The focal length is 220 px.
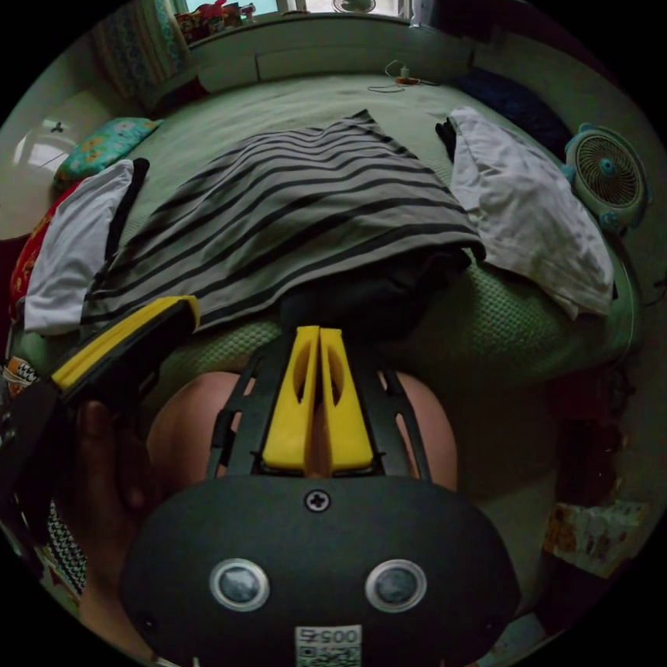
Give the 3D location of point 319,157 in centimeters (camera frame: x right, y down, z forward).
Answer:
(-2.0, -27.5, 27.3)

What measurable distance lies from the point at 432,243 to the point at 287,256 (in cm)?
14.6

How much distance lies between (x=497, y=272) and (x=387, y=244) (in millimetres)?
169

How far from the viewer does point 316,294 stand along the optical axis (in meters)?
0.200

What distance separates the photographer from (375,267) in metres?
0.186

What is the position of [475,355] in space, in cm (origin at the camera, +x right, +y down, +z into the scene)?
(17.0, 2.5, 22.6)

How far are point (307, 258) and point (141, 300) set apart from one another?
285 mm

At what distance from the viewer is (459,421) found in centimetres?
25.2

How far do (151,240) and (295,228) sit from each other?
0.965 ft

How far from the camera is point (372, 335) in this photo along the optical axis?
0.699ft

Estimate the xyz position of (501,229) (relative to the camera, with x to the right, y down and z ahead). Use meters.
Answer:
(0.218, -0.135, 0.213)

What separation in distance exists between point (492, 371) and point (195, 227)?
46.7 centimetres

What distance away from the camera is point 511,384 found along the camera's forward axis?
0.233 metres

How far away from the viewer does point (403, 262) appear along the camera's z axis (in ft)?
0.596

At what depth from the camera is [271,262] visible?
0.228m

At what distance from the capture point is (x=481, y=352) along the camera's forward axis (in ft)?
0.737

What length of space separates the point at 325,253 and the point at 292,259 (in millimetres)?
39

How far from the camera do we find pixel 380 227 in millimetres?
185
